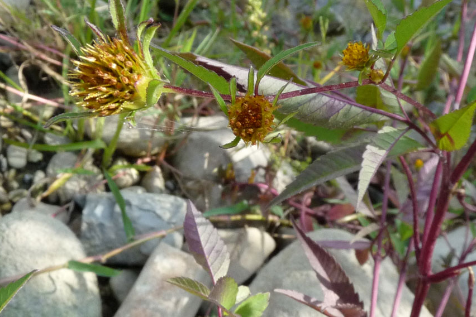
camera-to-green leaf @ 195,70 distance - 200 millimeters
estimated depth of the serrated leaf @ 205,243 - 275 millimeters
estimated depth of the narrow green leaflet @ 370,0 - 203 millimeters
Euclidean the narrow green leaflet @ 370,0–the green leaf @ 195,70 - 52 millimeters
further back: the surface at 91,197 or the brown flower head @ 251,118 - the surface at 91,197
